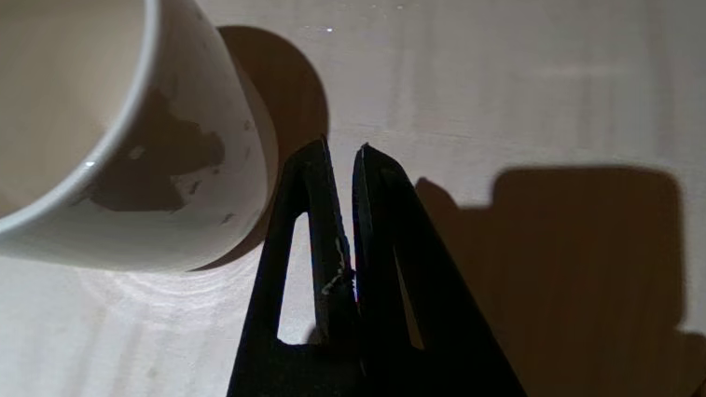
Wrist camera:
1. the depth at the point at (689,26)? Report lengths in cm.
Approx. 17.1 cm.
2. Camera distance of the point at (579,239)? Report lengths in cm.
Approx. 17.0 cm.
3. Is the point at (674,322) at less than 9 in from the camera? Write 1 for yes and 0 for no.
1
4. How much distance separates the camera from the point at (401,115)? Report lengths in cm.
Approx. 18.5 cm.
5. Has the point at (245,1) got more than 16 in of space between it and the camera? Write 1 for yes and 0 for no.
0
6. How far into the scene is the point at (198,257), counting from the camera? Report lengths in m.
Approx. 0.149 m.
